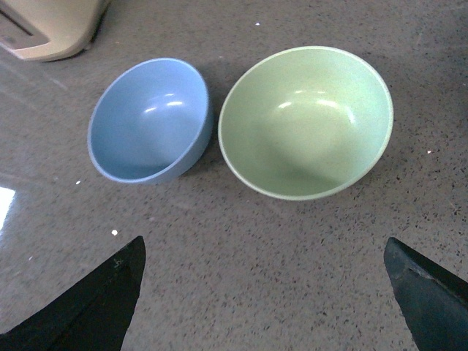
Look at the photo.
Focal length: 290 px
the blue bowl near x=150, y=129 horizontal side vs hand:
left
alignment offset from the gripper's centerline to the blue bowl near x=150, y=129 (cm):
left: 10.3, down: 4.6
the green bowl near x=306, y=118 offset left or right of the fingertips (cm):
right: 5.9
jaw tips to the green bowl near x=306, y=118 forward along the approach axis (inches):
7.6
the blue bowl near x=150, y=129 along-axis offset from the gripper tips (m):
0.235
